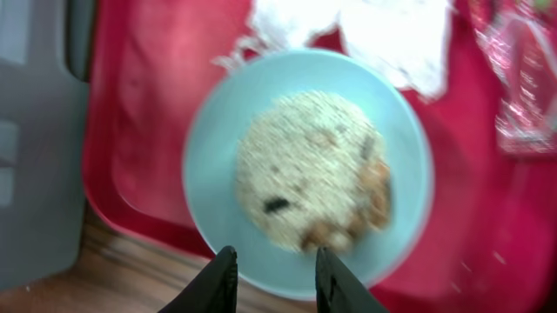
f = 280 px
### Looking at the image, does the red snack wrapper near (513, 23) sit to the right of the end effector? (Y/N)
Y

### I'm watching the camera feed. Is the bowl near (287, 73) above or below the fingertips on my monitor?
The bowl near (287, 73) appears above the fingertips in the photo.

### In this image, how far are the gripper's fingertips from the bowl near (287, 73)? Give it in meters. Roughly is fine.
The gap is 0.10 meters.

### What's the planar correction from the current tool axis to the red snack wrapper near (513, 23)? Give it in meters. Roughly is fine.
You'd move 0.12 meters right and 0.07 meters up.

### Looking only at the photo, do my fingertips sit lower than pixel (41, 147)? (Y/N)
Y.

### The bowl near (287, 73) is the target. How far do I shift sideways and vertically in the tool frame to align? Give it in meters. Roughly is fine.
Move the gripper 0.01 meters right and 0.05 meters up.

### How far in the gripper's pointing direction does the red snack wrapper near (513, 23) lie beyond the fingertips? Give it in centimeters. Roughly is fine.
Estimated 8 centimeters.

